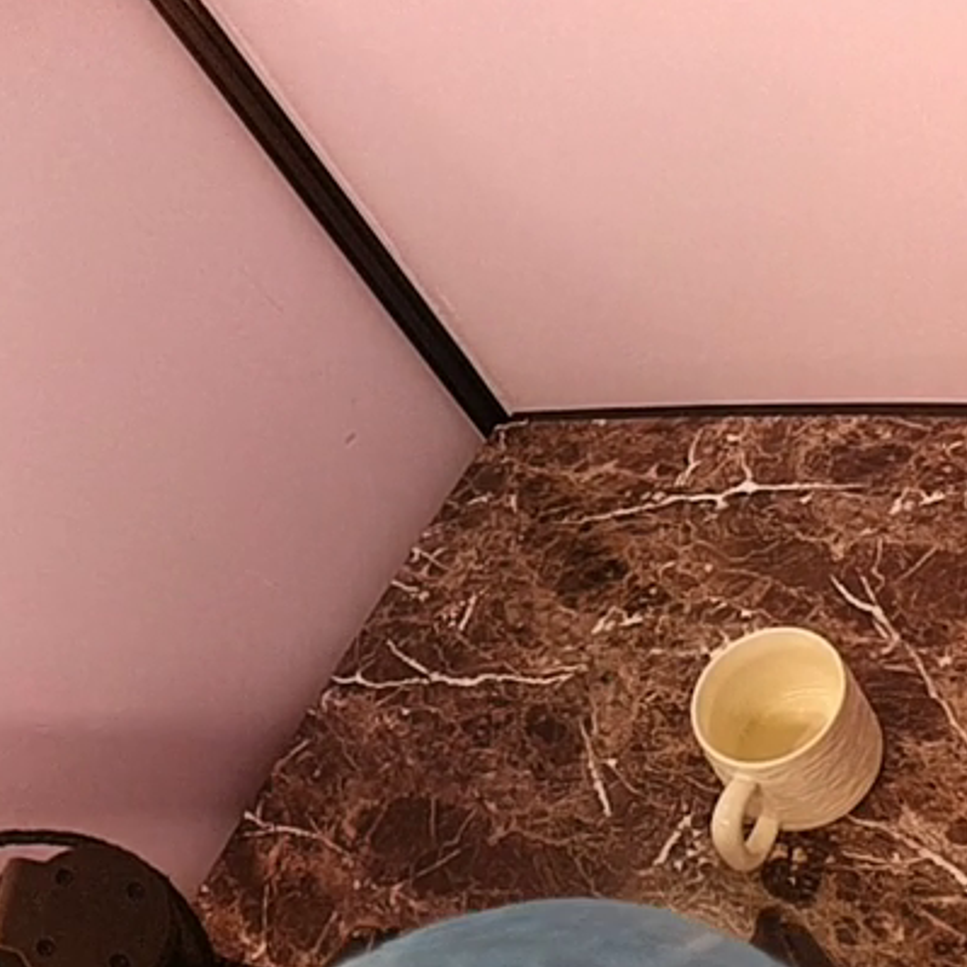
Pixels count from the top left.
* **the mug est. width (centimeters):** 9.1
